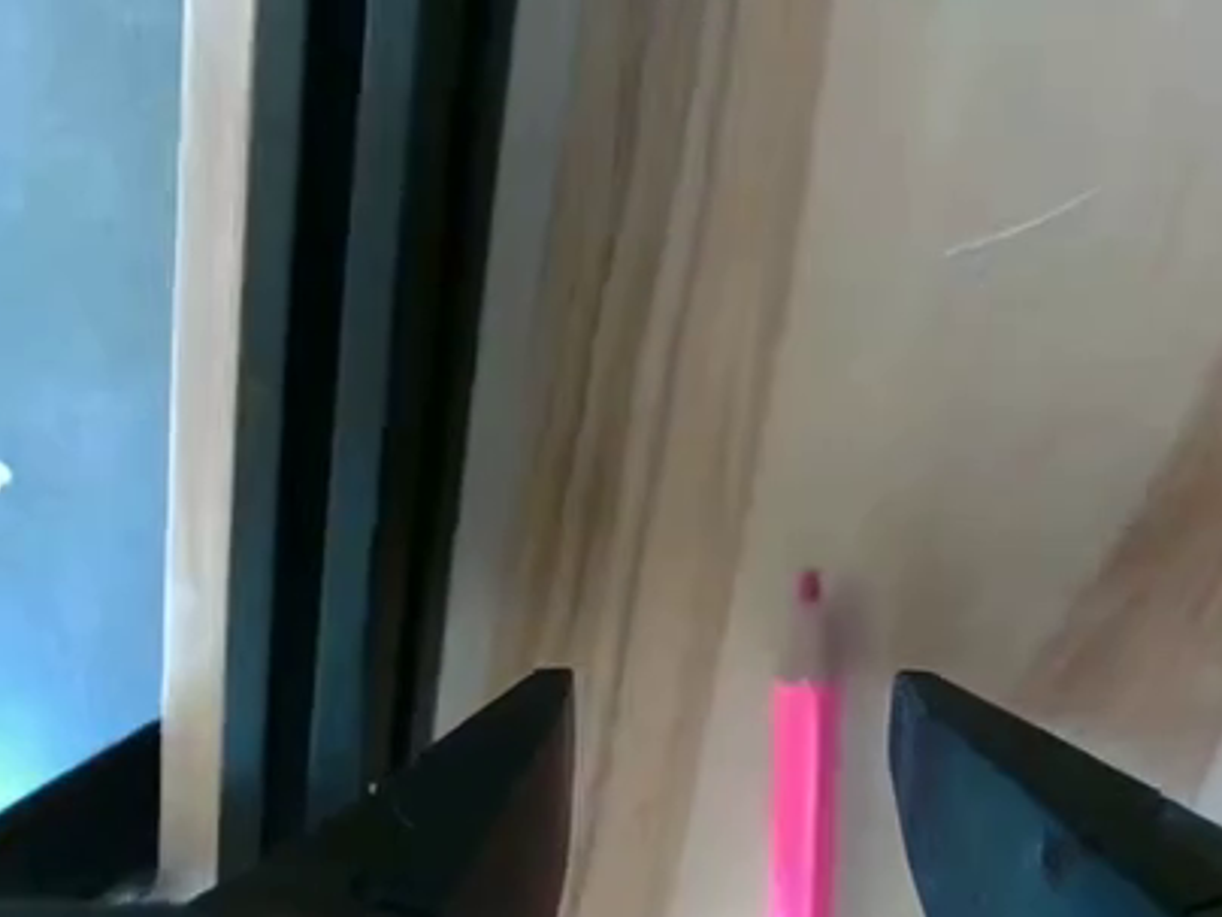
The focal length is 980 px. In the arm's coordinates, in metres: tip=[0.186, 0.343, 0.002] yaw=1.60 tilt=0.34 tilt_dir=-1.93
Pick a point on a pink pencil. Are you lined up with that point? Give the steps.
Pink pencil: at (797, 861)
Going straight down, the gripper lands at: (771, 686)
Error right in the image: about 0.003 m
Error up in the image: about -0.024 m
Image right, in the arm's axes = (cos(yaw), sin(yaw)) = (cos(1.60), sin(1.60)) = (-0.029, 1.000)
Image up, in the arm's axes = (-sin(yaw), cos(yaw)) = (-1.000, -0.029)
Move = error right * image right + error up * image up = 0.003 * (-0.029, 1.000) + (-0.024) * (-1.000, -0.029) = (0.024, 0.004) m
Target = tip + move = (0.186, 0.343) + (0.024, 0.004) = (0.210, 0.347) m
Distance to move = sqrt(0.024^2 + 0.004^2) = 0.024 m
Lined up (within 0.02 m)? 0.024 >= 0.02, so no
